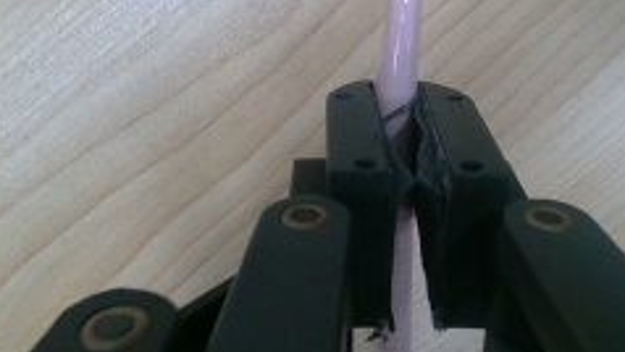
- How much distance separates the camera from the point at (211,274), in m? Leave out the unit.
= 0.169
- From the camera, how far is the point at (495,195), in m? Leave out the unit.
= 0.081
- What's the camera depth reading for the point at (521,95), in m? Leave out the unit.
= 0.162
